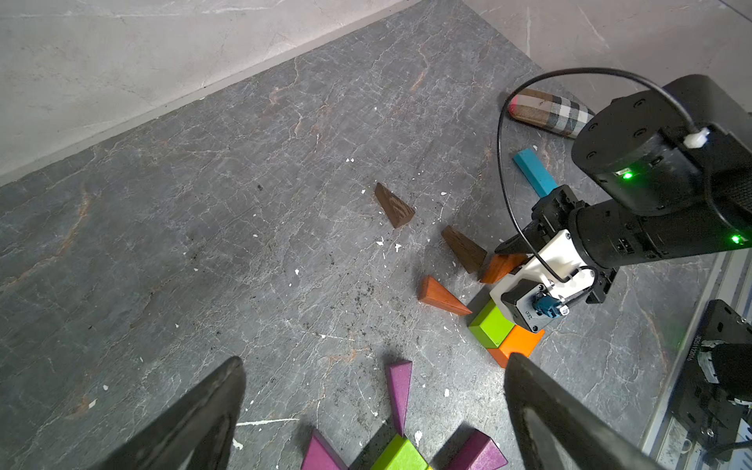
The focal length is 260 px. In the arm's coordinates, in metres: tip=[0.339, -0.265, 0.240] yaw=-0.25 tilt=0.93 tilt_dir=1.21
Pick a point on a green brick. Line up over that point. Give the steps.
Green brick: at (492, 327)
Going straight down, the gripper lands at: (346, 364)
Offset right in the image ~ 0.164 m
Offset up in the image ~ 0.036 m
Image right, in the arm's axes = (cos(yaw), sin(yaw)) = (cos(-0.25), sin(-0.25)) = (0.969, -0.247)
Image up, in the arm's axes = (-sin(yaw), cos(yaw)) = (0.247, 0.969)
Move = offset right * image right + offset up * image up = 0.164 * (0.969, -0.247) + 0.036 * (0.247, 0.969) = (0.168, -0.006) m
Target = tip + move = (0.339, -0.265) + (0.168, -0.006) = (0.507, -0.271) m
Distance to move = sqrt(0.168**2 + (-0.006)**2) = 0.168 m
Lined up to begin with (within 0.02 m)? 0.168 >= 0.02, so no
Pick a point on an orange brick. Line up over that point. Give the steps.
Orange brick: at (521, 341)
Going straight down, the gripper lands at: (346, 364)
Offset right in the image ~ 0.198 m
Offset up in the image ~ 0.022 m
Image right, in the arm's axes = (cos(yaw), sin(yaw)) = (cos(-0.25), sin(-0.25)) = (0.969, -0.247)
Image up, in the arm's axes = (-sin(yaw), cos(yaw)) = (0.247, 0.969)
Move = offset right * image right + offset up * image up = 0.198 * (0.969, -0.247) + 0.022 * (0.247, 0.969) = (0.197, -0.028) m
Target = tip + move = (0.339, -0.265) + (0.197, -0.028) = (0.536, -0.293) m
Distance to move = sqrt(0.197**2 + (-0.028)**2) = 0.199 m
Lined up to begin with (within 0.02 m)? 0.199 >= 0.02, so no
